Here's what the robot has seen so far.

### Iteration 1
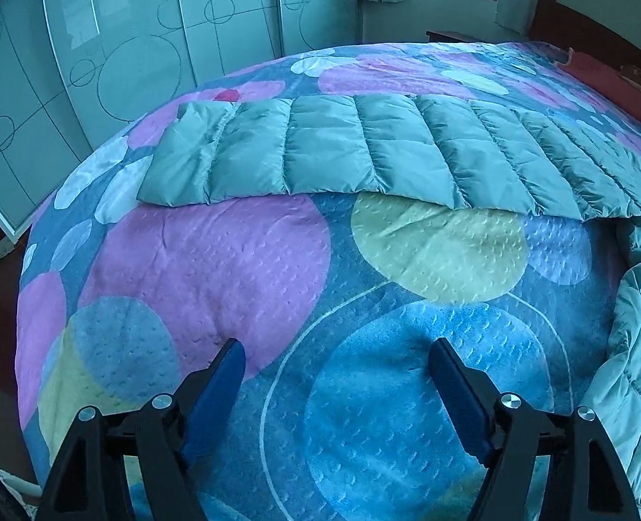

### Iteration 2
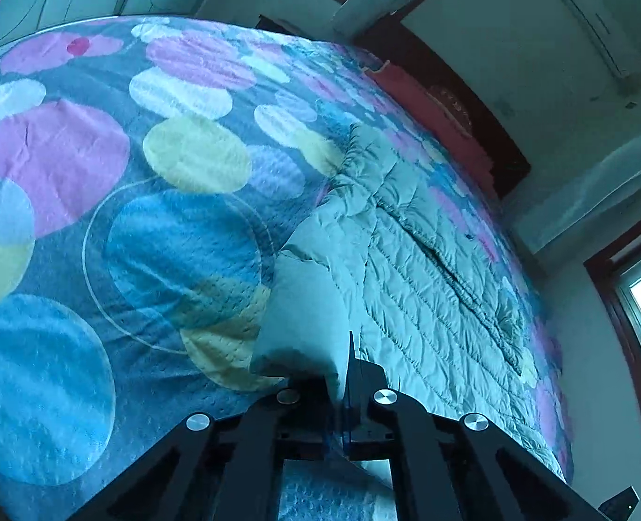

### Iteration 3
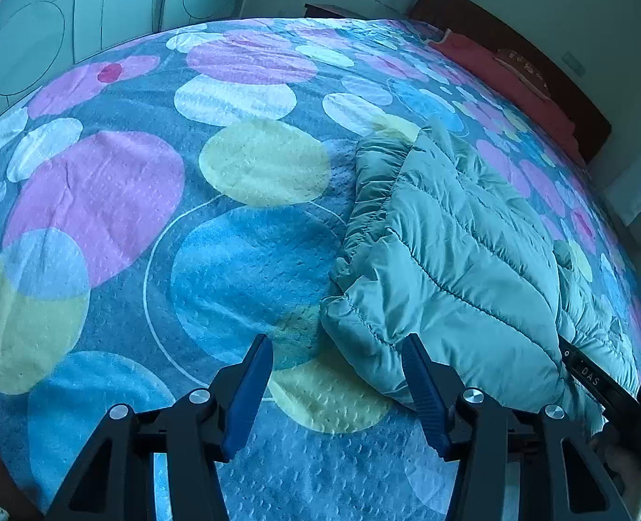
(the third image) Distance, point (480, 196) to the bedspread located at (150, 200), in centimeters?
approx. 25.5 centimeters

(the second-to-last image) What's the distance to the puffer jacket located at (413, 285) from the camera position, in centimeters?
approx. 31.0 centimeters

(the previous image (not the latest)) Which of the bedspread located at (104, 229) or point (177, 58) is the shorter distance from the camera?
the bedspread located at (104, 229)

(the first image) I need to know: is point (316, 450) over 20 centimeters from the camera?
no

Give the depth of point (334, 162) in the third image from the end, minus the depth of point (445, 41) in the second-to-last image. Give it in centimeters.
-120.4 centimeters

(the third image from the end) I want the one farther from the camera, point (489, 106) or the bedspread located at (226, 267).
point (489, 106)

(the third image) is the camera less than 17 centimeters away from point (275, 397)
yes

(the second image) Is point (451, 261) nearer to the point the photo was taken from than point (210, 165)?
no

